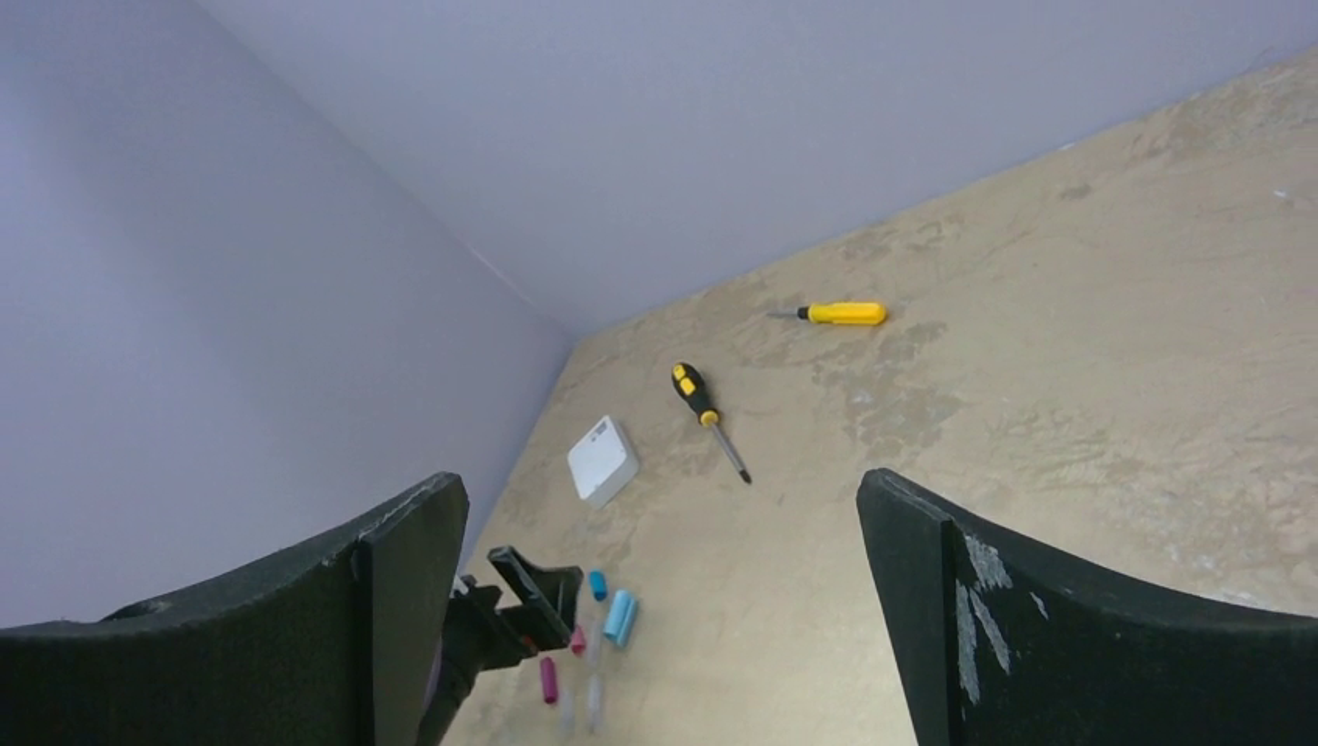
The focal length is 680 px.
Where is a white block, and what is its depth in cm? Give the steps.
Pixel: (602, 457)
Edges: (577, 488), (626, 438)
Size in the image = √((626 − 577)² + (488 − 438)²) = 70 px
Actual size ≈ 7.6 cm
Distance from the camera = focal length × actual size / size in the image = 680 × 7.6 / 70 = 73.8 cm
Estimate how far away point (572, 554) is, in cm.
70.3
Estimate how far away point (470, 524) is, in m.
0.874
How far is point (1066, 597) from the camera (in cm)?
7.7
